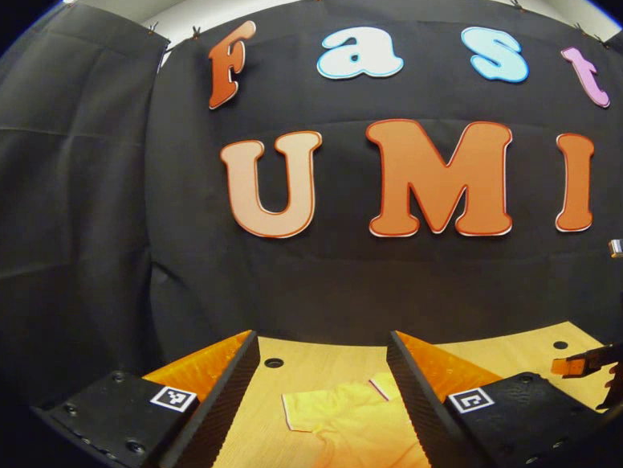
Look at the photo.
(1) How far away does pixel (424, 236) sit from the point where this was shot? Measure in centimeters. No need to be exact. Write numbers in words.
Solution: sixty-three centimetres
(2) Kindly provide the distance between pixel (422, 96) and pixel (302, 267). Measure in centimeters. No need to be exact. Write numbers in words.
Solution: sixty-five centimetres
(3) Does pixel (473, 224) lie beyond 40 centimetres of the camera?
Solution: yep
(4) Now find how far pixel (209, 134) is from pixel (416, 170). Measure in centimeters. No need to be exact. Write numbers in words.
Solution: sixty-seven centimetres
(5) What distance is there between pixel (384, 73) and pixel (473, 224)? Measure in centimeters. No need to be exact. Write numbers in words.
Solution: fifty-one centimetres
